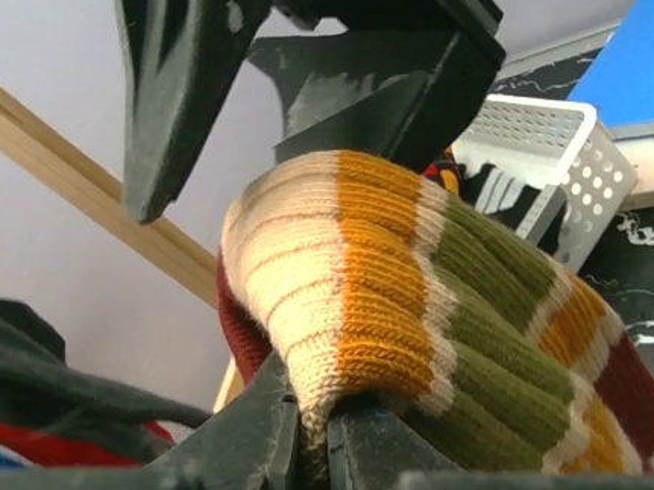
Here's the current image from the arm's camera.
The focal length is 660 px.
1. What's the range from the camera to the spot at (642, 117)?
Roughly 53.1 centimeters from the viewpoint.
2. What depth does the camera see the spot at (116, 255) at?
Roughly 71.2 centimeters.
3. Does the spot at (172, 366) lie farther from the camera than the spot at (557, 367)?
yes
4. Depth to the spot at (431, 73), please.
The spot at (431, 73) sits about 16.5 centimeters away.
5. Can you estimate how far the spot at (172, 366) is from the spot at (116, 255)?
13.9 centimeters
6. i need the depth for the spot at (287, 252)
That's 12.3 centimeters.
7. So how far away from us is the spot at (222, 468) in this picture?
Estimated at 7.6 centimeters.
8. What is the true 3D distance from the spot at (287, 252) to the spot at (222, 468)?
Close to 5.3 centimeters.
